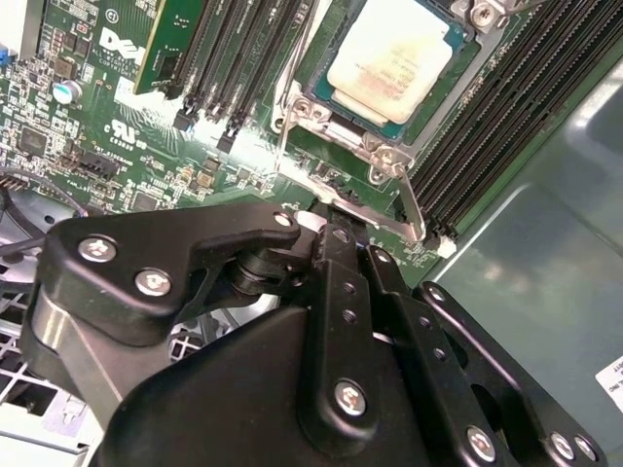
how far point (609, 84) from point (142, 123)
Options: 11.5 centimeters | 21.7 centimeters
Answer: 21.7 centimeters
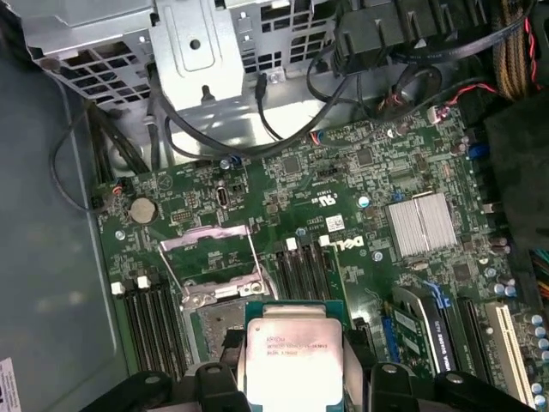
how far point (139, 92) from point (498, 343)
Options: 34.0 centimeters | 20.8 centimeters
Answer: 34.0 centimeters
